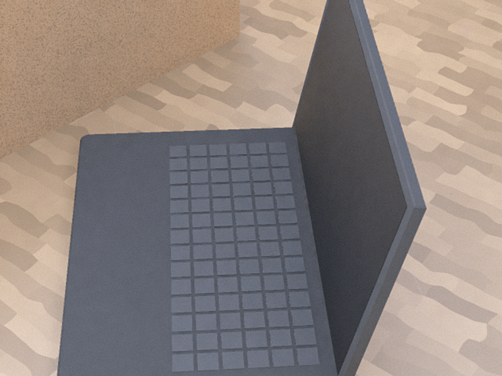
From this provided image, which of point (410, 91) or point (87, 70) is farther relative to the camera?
point (410, 91)

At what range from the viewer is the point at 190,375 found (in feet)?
2.269

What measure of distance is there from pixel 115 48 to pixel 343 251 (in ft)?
1.170

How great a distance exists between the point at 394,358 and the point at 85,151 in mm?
354

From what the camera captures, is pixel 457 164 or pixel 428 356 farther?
pixel 457 164

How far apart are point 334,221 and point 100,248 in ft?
0.669

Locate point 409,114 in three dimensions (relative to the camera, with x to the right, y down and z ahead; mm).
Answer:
(162, -75, 947)

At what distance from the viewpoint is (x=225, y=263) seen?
0.774m

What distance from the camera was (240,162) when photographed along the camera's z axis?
86.9 cm

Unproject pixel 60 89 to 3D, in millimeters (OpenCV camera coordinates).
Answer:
(-185, -95, 897)

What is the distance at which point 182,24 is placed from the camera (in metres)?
0.973

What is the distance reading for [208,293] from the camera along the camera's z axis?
750 millimetres

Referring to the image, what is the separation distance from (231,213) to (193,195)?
4.1 centimetres

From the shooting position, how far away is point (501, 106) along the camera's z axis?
0.960 m

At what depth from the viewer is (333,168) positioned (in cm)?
74.4

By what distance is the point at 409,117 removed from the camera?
94.4cm

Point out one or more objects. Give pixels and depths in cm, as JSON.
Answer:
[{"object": "laptop", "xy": [246, 232], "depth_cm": 80.2}]
